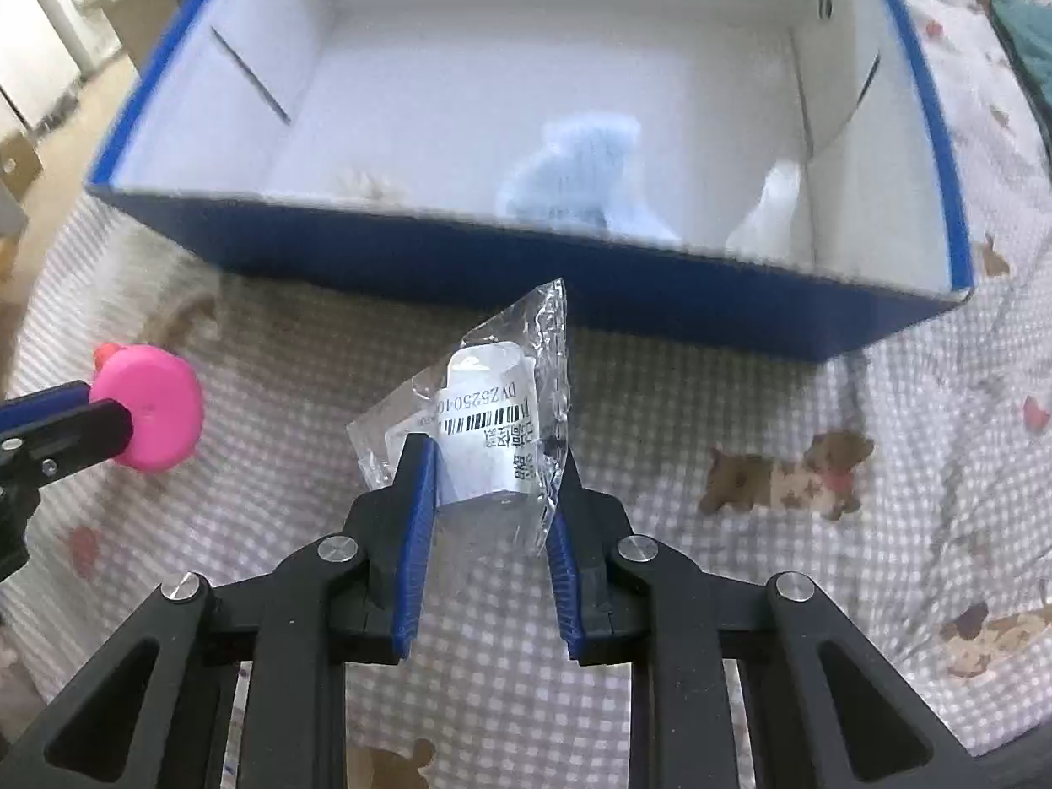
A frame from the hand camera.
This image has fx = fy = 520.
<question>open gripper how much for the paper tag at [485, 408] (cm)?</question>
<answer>2.4</answer>
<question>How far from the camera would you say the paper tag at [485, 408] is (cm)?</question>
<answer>12.3</answer>
